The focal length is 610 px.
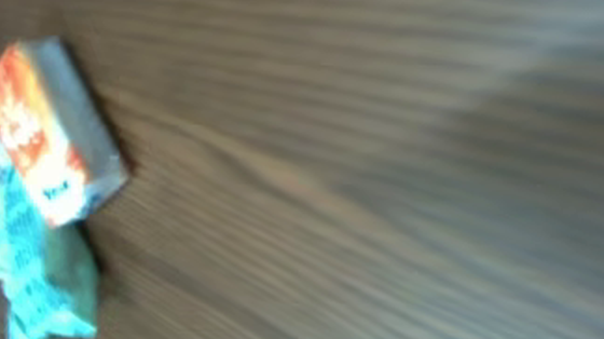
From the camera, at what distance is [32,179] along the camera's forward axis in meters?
0.277

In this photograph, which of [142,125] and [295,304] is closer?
[295,304]

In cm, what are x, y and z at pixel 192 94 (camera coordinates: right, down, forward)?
(-4.5, -3.1, 24.8)

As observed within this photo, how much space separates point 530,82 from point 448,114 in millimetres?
27

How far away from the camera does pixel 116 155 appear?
0.885 ft

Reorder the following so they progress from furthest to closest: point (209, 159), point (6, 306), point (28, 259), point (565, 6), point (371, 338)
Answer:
1. point (6, 306)
2. point (28, 259)
3. point (209, 159)
4. point (371, 338)
5. point (565, 6)

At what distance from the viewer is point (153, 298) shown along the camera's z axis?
0.295 metres

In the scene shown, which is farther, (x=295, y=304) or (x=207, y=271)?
(x=207, y=271)

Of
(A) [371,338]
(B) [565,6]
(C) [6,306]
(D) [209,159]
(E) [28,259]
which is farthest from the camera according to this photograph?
(C) [6,306]

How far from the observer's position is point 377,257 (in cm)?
22.0

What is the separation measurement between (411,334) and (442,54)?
101mm

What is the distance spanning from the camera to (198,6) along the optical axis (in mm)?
234

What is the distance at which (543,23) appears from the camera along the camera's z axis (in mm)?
170

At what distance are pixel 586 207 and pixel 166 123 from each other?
0.546ft

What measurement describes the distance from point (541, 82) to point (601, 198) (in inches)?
1.47

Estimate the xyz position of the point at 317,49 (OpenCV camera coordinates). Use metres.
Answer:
(0.006, -0.042, 0.211)

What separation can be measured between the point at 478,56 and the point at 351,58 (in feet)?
0.141

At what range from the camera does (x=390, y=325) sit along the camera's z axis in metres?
0.224

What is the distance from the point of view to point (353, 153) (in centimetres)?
21.4

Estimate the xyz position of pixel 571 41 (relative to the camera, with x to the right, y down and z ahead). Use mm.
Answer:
(75, -35, 168)

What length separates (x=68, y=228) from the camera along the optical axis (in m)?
0.301

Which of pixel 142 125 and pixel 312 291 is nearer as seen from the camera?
pixel 312 291

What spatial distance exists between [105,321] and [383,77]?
21.1cm
